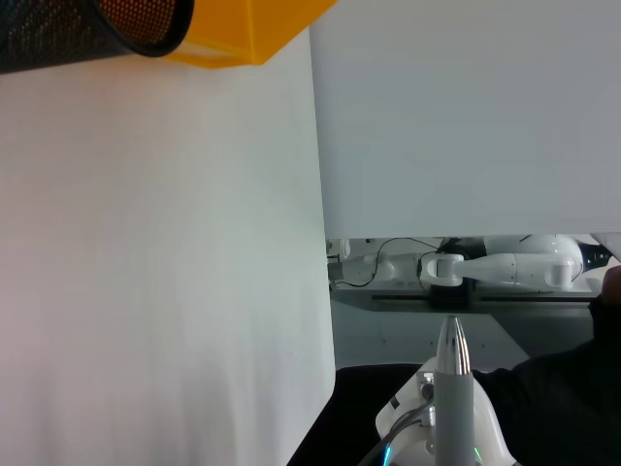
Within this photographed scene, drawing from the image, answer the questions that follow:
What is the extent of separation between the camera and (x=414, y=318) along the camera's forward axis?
6.896 feet

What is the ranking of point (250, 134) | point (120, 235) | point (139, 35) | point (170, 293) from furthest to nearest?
1. point (250, 134)
2. point (170, 293)
3. point (120, 235)
4. point (139, 35)

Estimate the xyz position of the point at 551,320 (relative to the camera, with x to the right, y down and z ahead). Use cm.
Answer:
(81.8, 28.2, 197.0)

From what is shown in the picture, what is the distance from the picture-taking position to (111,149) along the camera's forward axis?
13.93 inches

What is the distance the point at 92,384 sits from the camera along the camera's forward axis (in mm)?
333

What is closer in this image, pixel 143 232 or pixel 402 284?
pixel 143 232

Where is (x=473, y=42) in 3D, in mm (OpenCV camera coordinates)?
(193, -221, 681)

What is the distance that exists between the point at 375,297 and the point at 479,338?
383 mm

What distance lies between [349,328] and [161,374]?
1.81 metres

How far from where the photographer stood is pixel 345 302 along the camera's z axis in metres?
2.17

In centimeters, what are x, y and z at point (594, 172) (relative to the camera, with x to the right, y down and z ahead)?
(32.5, -7.1, 66.9)

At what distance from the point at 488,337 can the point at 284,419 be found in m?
1.58

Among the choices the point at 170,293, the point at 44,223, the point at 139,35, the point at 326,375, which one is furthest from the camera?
the point at 326,375

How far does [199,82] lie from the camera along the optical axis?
45.8cm

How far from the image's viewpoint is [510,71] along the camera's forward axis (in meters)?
0.67

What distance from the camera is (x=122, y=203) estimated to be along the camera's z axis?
0.36 meters

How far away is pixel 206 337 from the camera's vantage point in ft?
1.50

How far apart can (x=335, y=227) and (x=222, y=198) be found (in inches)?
12.47

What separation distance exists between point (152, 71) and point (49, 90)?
101mm

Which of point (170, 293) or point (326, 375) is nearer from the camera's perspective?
point (170, 293)

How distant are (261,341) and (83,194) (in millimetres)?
272

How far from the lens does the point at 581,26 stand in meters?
0.64

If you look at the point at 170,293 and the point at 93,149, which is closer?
the point at 93,149
